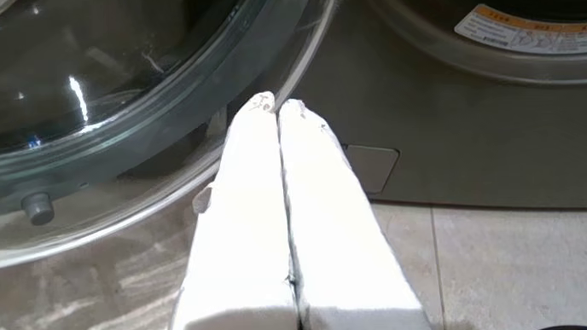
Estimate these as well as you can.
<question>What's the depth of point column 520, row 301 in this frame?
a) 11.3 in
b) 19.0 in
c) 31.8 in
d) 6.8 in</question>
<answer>c)</answer>
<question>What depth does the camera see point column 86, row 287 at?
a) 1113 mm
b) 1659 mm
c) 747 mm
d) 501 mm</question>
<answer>c)</answer>
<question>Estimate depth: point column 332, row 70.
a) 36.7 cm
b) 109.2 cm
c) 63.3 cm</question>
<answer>c)</answer>
